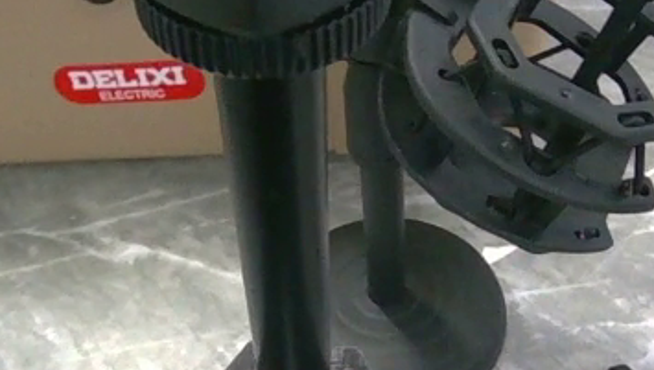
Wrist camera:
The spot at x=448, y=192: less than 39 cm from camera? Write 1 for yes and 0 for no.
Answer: 1
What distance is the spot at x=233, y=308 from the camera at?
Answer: Approximately 39.2 cm.
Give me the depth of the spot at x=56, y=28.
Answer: 39.4 cm.
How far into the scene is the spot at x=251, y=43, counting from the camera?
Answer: Roughly 7.0 cm from the viewpoint.
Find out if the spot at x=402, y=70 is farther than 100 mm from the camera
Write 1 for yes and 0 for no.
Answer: 1
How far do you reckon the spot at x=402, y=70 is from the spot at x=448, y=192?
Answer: It comes to 4.1 cm.
